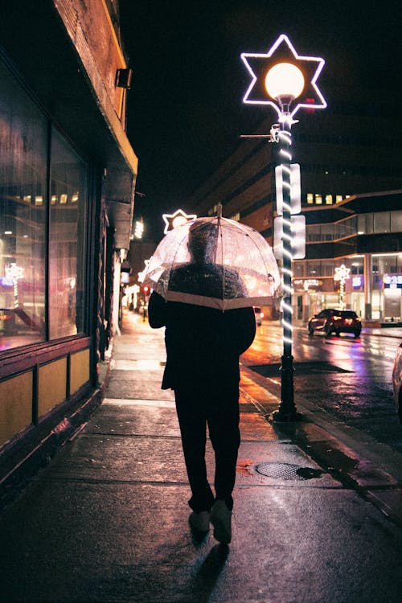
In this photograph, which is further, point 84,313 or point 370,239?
point 370,239

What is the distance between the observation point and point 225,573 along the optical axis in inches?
122

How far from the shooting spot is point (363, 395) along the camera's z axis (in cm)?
1010

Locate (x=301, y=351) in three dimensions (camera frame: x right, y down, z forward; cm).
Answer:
(374, 188, 1934)

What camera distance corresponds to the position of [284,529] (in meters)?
3.77

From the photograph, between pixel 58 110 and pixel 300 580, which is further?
pixel 58 110

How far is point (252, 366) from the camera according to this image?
48.6ft

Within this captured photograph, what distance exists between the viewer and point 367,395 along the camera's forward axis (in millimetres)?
10023

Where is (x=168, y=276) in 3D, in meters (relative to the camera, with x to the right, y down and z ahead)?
(-0.23, -0.18, 3.71)

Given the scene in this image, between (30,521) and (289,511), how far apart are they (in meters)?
1.97

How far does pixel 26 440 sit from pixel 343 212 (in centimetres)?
5431

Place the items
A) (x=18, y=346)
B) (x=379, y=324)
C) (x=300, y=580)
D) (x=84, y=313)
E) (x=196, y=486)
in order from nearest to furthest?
(x=300, y=580)
(x=196, y=486)
(x=18, y=346)
(x=84, y=313)
(x=379, y=324)

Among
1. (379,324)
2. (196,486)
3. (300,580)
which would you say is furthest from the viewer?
(379,324)

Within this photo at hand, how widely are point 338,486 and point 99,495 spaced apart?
2131 mm

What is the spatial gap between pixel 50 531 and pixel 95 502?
0.58 metres

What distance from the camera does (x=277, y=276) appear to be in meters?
4.39

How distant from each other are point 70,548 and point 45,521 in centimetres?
50

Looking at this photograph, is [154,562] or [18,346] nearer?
[154,562]

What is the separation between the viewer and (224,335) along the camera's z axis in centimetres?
360

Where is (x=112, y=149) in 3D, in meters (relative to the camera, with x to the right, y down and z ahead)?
(-1.31, -2.24, 7.61)

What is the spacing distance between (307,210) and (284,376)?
5299 cm

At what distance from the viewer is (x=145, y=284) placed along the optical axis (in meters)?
4.09

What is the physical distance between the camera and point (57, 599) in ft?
9.10
